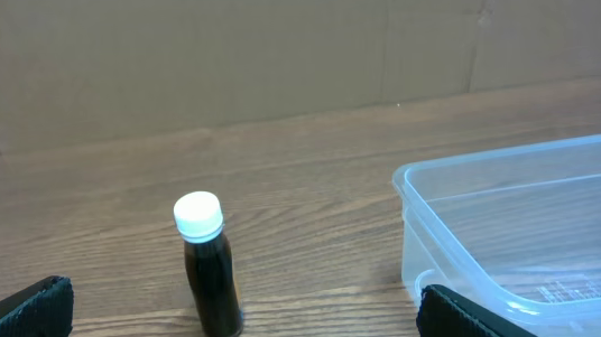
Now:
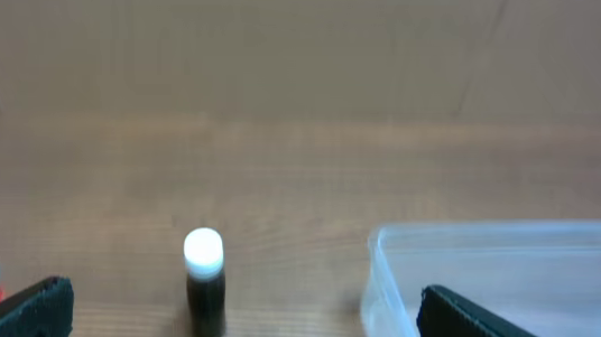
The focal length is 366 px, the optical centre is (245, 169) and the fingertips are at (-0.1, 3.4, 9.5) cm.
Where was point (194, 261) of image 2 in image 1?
[187, 221]
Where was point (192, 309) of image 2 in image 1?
[197, 299]
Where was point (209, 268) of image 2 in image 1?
[206, 227]
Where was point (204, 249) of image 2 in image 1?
[198, 209]
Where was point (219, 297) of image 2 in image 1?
[224, 270]
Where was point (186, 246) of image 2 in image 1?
[177, 211]
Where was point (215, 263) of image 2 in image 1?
[212, 221]
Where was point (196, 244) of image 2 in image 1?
[188, 206]
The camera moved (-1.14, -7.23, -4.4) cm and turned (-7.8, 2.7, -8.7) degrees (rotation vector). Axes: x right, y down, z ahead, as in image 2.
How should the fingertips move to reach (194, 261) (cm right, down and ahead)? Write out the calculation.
In image 1: (187, 221)
Lens distortion: small
Without the rotation = (187, 221) rotated by (7.8, -2.7, 8.7) degrees = (166, 161)
Disparity in y = 161 − 261 = -100 px
Pixels from centre = 161 − 169 = -8 px
Depth = (focal length × move down − pixels from centre × move ahead) / disparity = (366 × (-7.23) − (-8) × (-4.4)) / (-100) = (-2646.18 − 35.2) / (-100) = -2681.38 / (-100) = 26.8 cm
Right of the camera = (x − centre x) × depth / focal length = (194 − 245) × 26.8 / 366 = -3.7 cm
Down from the camera = (y − centre y) × depth / focal length = (261 − 169) × 26.8 / 366 = 6.7 cm
From the fingertips = (right, down, depth) − fingertips = (-3.7, 6.7, 26.8) − (-0.1, 3.4, 9.5) = (-3.6, 3.3, 17.3) cm
Between the fingers? no
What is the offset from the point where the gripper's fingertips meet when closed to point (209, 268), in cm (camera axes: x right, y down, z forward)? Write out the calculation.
In image 1: (206, 227)
Lens distortion: small
Without the rotation = (206, 227) rotated by (7.8, -2.7, 8.7) degrees = (184, 169)
Disparity in y = 169 − 268 = -99 px
Pixels from centre = 169 − 169 = 0 px
Depth = (focal length × move down − pixels from centre × move ahead) / disparity = (366 × (-7.23) − 0 × (-4.4)) / (-99) = (-2646.18 − 0) / (-99) = -2646.18 / (-99) = 26.7 cm
Right of the camera = (x − centre x) × depth / focal length = (209 − 245) × 26.7 / 366 = -2.6 cm
Down from the camera = (y − centre y) × depth / focal length = (268 − 169) × 26.7 / 366 = 7.2 cm
From the fingertips = (right, down, depth) − fingertips = (-2.6, 7.2, 26.7) − (-0.1, 3.4, 9.5) = (-2.5, 3.8, 17.2) cm
Between the fingers? no
